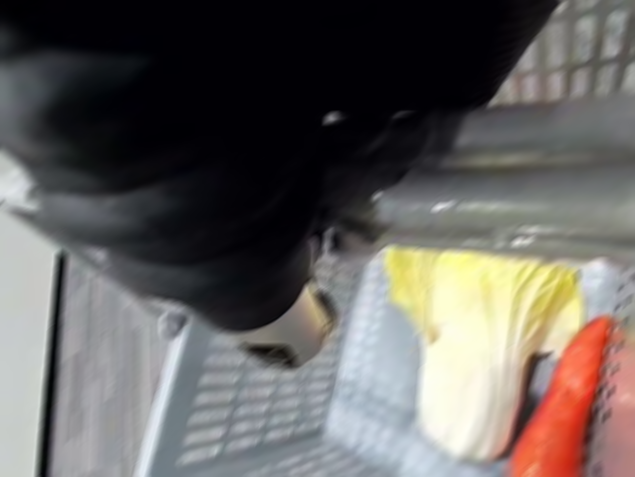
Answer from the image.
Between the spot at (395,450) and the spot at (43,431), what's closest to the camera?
I'd say the spot at (395,450).

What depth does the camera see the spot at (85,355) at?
113.5 cm from the camera.

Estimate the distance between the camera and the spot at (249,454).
Approximately 27.0 cm.

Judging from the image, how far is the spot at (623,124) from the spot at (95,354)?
The distance is about 133.6 cm.

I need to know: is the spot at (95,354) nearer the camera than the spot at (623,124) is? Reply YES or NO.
NO

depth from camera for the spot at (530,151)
That's 5.9 cm.

